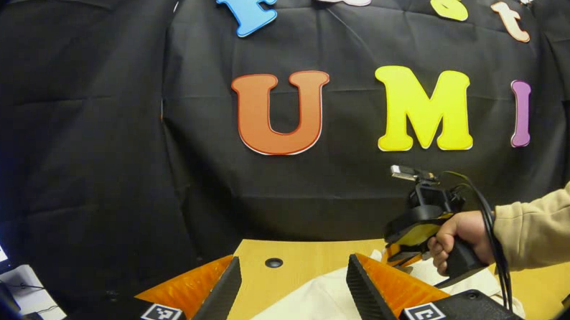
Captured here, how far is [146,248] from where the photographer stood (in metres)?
0.643

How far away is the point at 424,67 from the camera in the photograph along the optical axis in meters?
0.584

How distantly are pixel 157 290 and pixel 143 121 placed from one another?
72.7cm

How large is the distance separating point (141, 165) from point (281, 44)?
64.2cm

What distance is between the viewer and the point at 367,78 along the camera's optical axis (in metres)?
0.634

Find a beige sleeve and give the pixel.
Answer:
(566, 219)

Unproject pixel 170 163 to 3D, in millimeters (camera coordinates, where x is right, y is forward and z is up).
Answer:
(-405, 739, -15)

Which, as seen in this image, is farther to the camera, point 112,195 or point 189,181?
point 189,181

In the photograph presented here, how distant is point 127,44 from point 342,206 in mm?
941

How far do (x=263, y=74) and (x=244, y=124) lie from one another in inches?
7.64

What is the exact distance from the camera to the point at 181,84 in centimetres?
69.9

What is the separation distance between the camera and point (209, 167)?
2.444ft

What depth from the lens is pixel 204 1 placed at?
26.44 inches

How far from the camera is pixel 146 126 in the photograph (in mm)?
658

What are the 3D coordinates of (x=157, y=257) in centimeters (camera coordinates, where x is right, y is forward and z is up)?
(-46.8, 67.1, -39.5)

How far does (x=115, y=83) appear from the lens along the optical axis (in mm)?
538
